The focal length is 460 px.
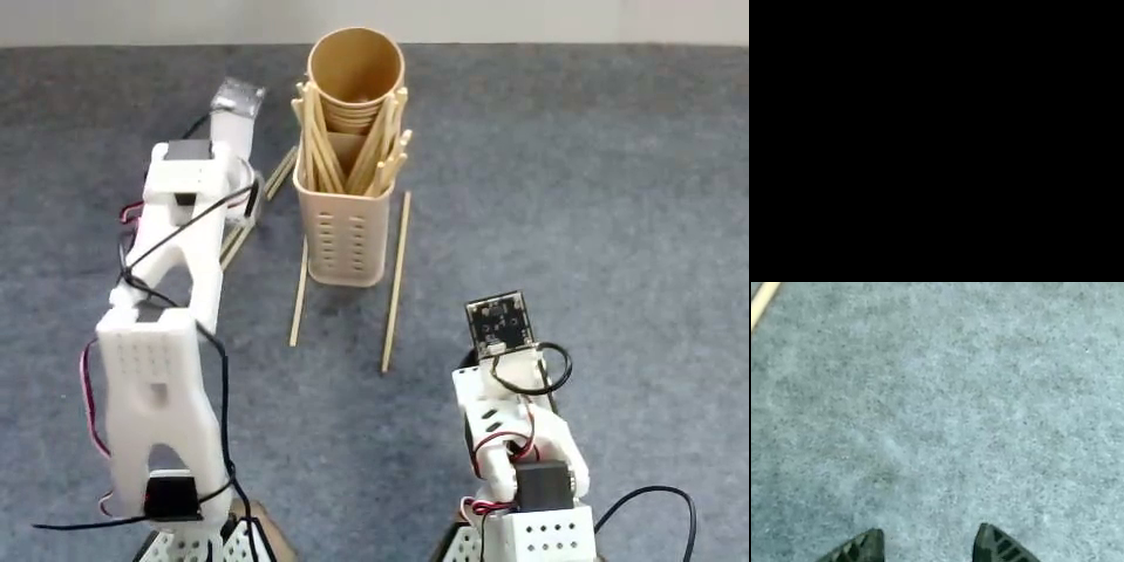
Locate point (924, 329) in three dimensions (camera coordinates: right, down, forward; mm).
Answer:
(-6, -41, 204)

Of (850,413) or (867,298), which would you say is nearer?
(850,413)

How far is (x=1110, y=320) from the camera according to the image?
0.232 metres

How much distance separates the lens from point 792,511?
0.159m

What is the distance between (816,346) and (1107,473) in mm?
132

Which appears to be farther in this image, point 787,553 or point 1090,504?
point 1090,504

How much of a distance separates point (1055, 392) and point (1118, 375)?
1.36 inches

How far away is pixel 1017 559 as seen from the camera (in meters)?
0.114

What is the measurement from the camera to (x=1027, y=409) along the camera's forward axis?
200 millimetres

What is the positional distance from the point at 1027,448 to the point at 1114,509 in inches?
1.69

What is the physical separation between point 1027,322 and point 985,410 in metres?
0.053

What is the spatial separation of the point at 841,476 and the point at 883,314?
77mm

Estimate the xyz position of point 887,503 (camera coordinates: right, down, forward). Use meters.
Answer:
(-0.018, 0.030, 0.168)

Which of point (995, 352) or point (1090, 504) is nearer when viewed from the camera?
point (1090, 504)

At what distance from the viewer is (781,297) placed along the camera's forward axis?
19.4 centimetres

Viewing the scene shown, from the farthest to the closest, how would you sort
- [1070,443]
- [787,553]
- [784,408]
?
[1070,443], [784,408], [787,553]

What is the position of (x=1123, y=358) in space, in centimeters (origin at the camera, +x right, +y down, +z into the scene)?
(8.8, -3.0, 22.3)

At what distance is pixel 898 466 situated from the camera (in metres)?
0.175

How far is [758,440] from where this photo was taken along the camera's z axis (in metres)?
0.167

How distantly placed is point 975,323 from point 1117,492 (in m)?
0.096

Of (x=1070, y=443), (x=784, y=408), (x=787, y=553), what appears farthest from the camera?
(x=1070, y=443)

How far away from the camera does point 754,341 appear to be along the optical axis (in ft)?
0.600

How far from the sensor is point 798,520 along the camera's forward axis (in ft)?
0.519
